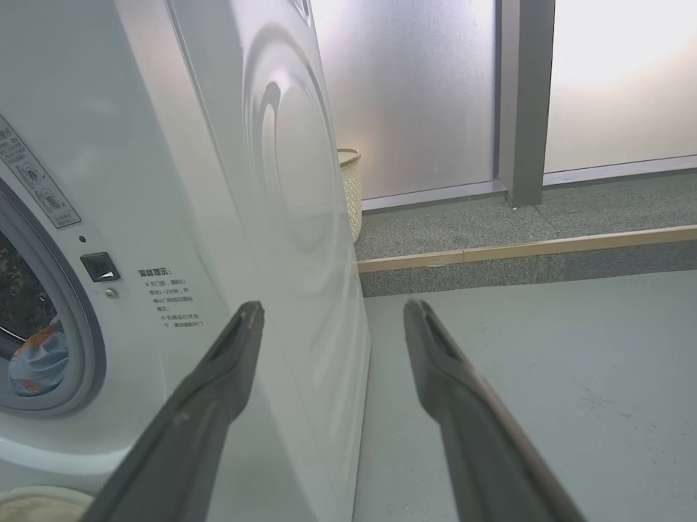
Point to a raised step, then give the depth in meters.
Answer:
[561, 250], 0.908 meters

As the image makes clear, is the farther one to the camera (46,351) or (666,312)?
(666,312)

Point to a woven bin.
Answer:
(350, 188)

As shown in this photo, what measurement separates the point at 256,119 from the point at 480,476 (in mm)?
296

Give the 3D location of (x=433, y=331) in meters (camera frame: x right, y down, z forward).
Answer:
(0.022, 0.018, 0.095)

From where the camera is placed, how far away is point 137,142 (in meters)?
0.19

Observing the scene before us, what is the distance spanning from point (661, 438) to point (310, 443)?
0.57 metres

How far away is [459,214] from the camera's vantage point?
1127 millimetres

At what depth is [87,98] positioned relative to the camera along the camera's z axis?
0.18 m

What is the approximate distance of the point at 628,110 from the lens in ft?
3.42

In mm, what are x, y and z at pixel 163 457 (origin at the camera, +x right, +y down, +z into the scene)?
(-32, 34, 61)

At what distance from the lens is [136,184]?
0.20 metres

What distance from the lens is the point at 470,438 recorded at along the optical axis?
0.235 feet

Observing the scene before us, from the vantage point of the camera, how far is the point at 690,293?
0.82 meters

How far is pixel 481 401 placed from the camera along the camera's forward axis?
76 millimetres

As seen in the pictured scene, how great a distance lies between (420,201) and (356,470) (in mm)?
809

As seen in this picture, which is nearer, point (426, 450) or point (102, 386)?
point (102, 386)

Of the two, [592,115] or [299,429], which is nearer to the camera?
[299,429]

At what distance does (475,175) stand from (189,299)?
1.14m
